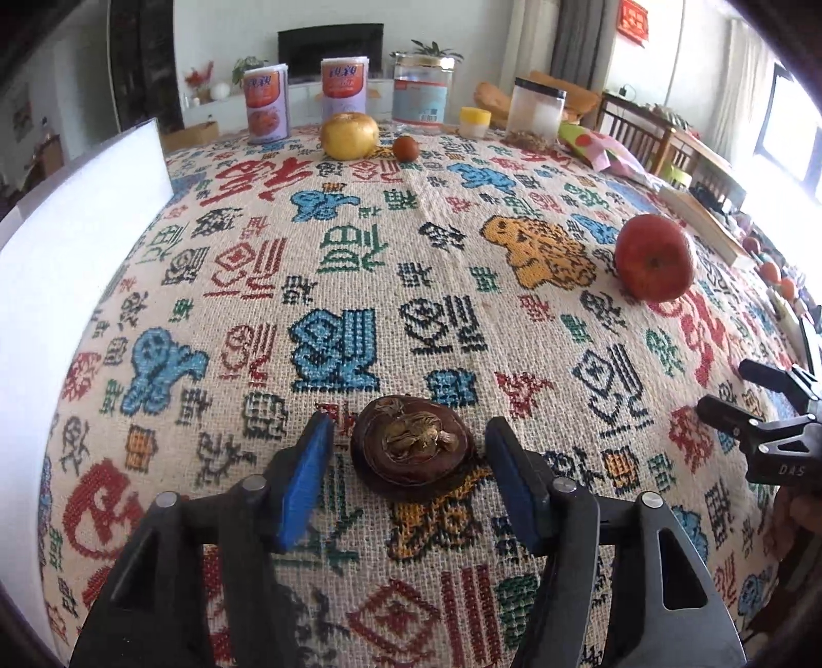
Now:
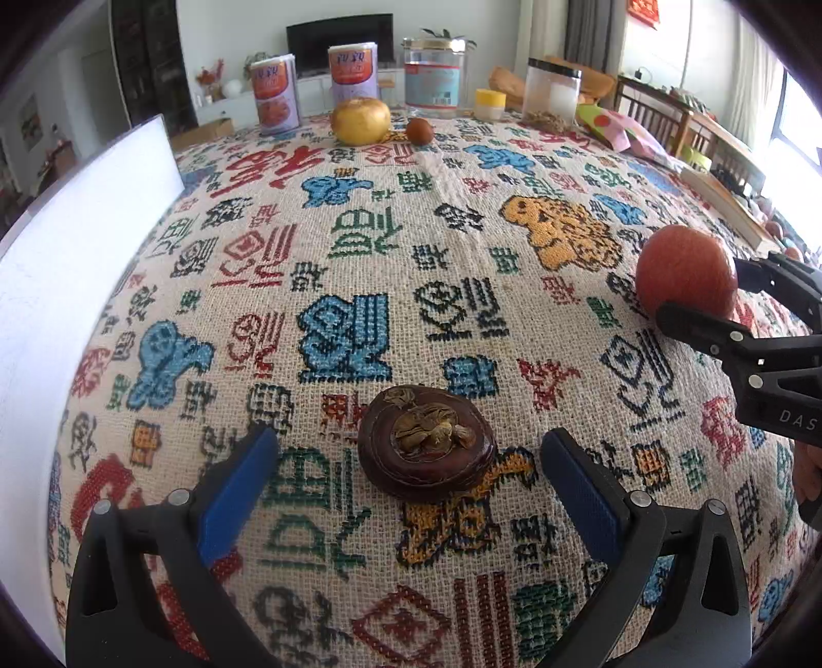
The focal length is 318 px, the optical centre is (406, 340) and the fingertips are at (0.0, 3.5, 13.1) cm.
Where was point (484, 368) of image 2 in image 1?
[464, 380]
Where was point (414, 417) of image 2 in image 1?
[403, 424]
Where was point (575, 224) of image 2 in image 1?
[552, 244]
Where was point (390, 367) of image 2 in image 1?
[378, 378]
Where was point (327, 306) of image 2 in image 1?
[317, 320]
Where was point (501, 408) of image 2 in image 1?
[480, 416]
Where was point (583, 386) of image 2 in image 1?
[556, 396]
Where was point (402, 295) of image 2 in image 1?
[388, 311]
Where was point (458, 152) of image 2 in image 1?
[442, 171]
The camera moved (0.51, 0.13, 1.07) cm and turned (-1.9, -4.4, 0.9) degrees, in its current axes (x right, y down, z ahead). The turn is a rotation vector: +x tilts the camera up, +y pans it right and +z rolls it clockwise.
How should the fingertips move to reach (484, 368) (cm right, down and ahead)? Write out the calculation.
Same point in image 1: (464, 380)
Lens distortion: small
Corrected for the turn = (464, 380) rotated by (1.9, 4.4, -0.9) degrees = (490, 369)
Parallax in x = 490 − 484 = 6 px, too small to triangulate
Estimated depth ≈ 13.1 cm
Right of the camera = (x − centre x) × depth / focal length = (484 − 406) × 13.1 / 318 = 3.2 cm
Down from the camera = (y − centre y) × depth / focal length = (368 − 340) × 13.1 / 318 = 1.2 cm
From the fingertips = (right, down, depth) − fingertips = (3.2, 1.2, 13.1) − (0.0, 3.5, 13.1) = (3.2, -2.3, 0.0) cm
Between the fingers? no
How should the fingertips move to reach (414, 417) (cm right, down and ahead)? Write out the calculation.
Same point in image 1: (403, 424)
Lens distortion: small
Corrected for the turn = (403, 424) rotated by (1.9, 4.4, -0.9) degrees = (429, 413)
Parallax in x = 429 − 414 = 15 px
Pixels from centre = 429 − 406 = 23 px
Depth = (focal length × move right − pixels from centre × move ahead) / parallax = (318 × 0.51 − 23 × 1.07) / 15 = (162.18 − 24.61) / 15 = 137.57 / 15 = 9.2 cm
Right of the camera = (x − centre x) × depth / focal length = (414 − 406) × 9.2 / 318 = 0.2 cm
Down from the camera = (y − centre y) × depth / focal length = (417 − 340) × 9.2 / 318 = 2.2 cm
From the fingertips = (right, down, depth) − fingertips = (0.2, 2.2, 9.2) − (0.0, 3.5, 13.1) = (0.2, -1.3, -3.9) cm
Between the fingers? no
